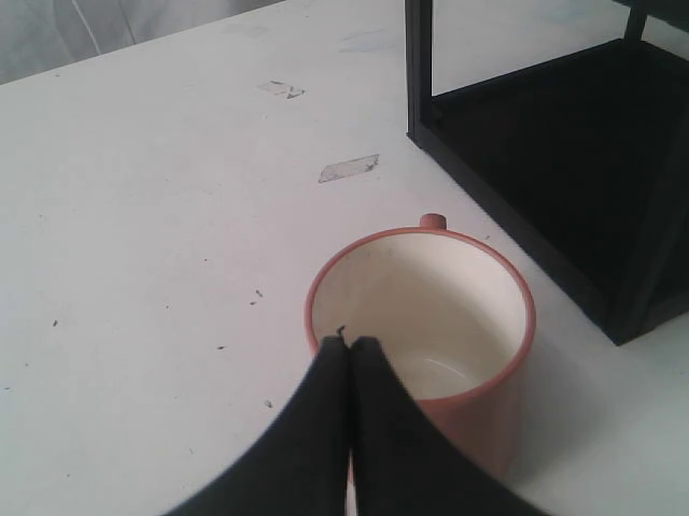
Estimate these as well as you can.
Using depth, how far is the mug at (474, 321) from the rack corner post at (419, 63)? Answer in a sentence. The estimated distance from the rack corner post at (419, 63) to the mug at (474, 321) is 22.4 cm.
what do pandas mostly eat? pandas mostly eat bamboo.
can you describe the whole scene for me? a white surface with a few dark specks and grey patches fills most of the view. an empty reddish-pink cup with a pale inside stands next to a black rack-like frame on the right. a dark gripper pokes in from the bottom edge.
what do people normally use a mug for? it's normally used for drinking things like coffee or tea.
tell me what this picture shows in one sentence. a reddish-pink mug with a cream inside sits on a white surface beside a black frame, with a dark gripper reaching in from the bottom.
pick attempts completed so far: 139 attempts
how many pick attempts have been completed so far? 139 attempts
